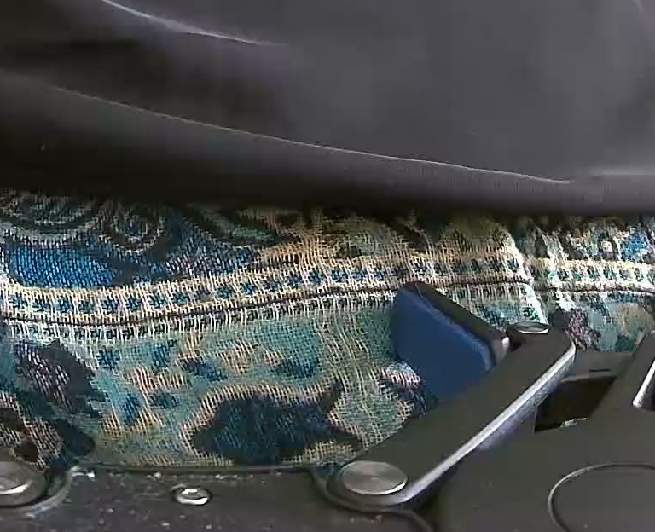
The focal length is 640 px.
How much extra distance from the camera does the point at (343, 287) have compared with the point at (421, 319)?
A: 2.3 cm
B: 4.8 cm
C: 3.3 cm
B
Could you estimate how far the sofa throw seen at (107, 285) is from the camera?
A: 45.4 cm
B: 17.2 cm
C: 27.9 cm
B
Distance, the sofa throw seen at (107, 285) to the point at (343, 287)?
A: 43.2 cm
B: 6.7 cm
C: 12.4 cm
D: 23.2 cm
B
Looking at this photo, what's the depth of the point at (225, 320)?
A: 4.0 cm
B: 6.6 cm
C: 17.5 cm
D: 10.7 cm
C
